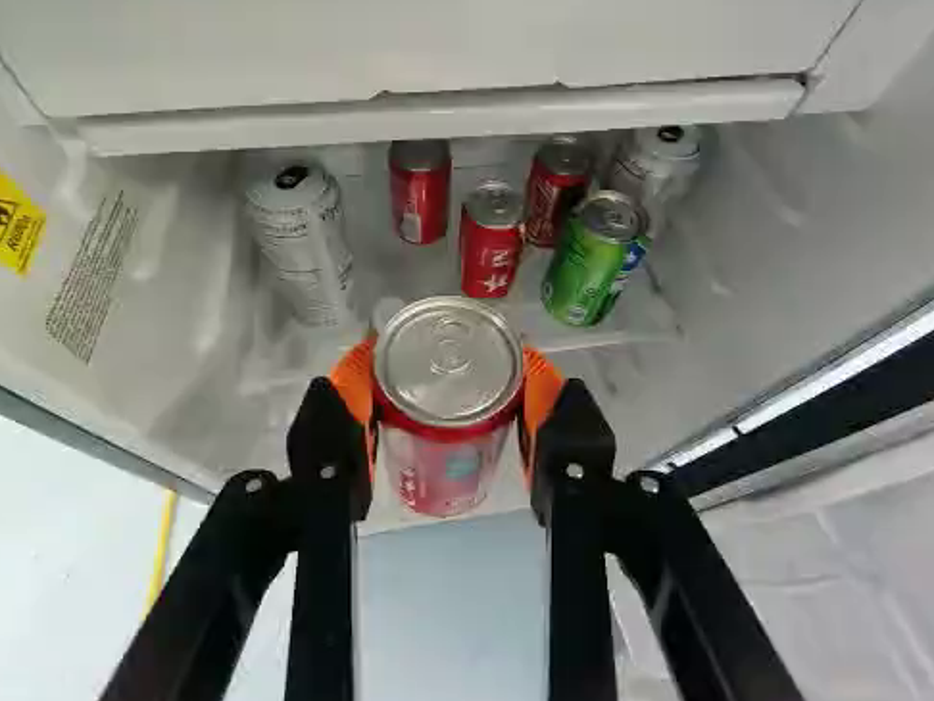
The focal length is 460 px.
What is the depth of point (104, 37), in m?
0.15
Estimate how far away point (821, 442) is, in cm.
30.2
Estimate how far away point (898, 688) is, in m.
0.21
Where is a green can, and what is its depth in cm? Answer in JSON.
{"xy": [604, 227], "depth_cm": 34.3}
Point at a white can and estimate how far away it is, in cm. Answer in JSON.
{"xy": [296, 214], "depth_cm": 29.8}
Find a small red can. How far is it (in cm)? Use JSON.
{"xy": [450, 354], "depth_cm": 14.0}
